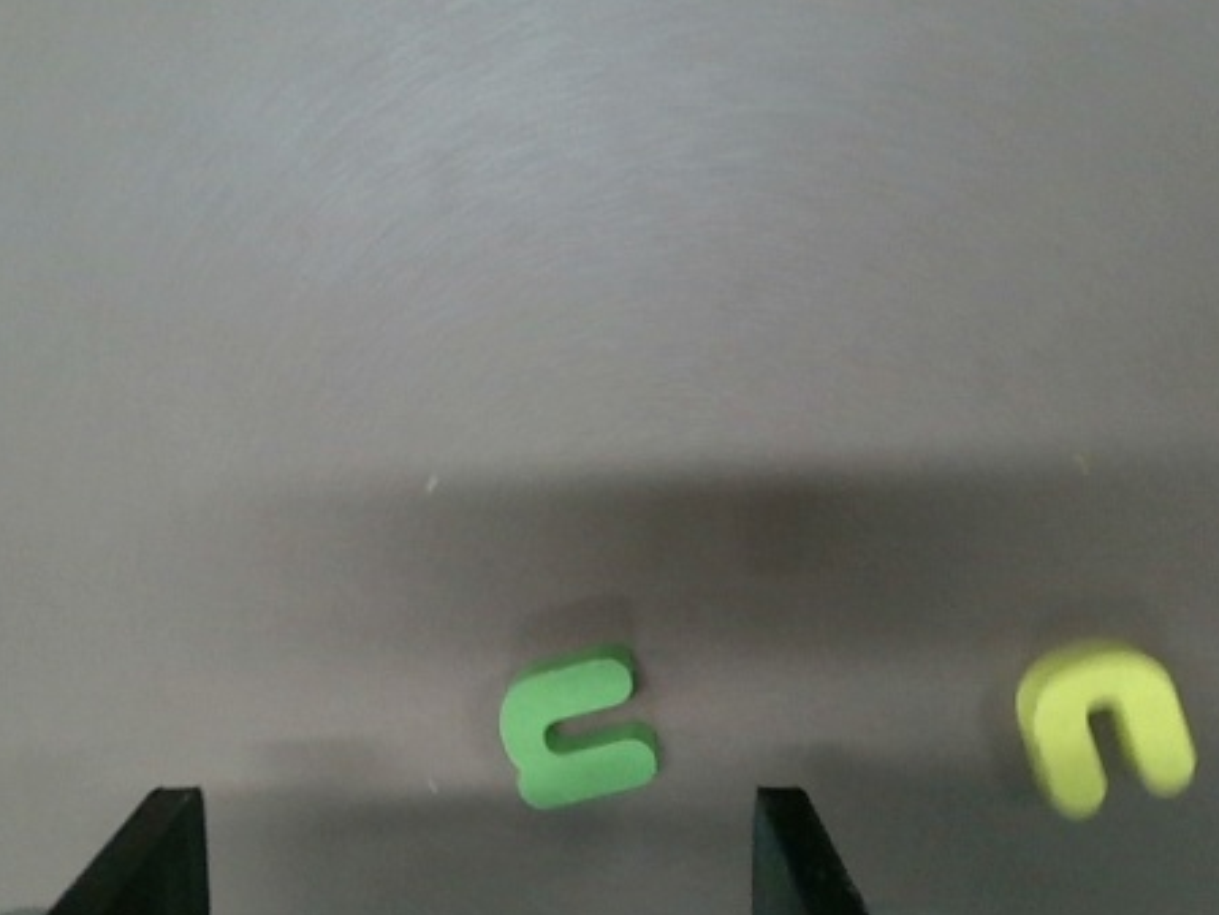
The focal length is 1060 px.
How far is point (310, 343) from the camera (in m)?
0.180
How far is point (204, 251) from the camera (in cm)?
17.9
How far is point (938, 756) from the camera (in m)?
0.178
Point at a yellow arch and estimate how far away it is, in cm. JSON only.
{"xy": [1084, 680], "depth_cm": 16.8}
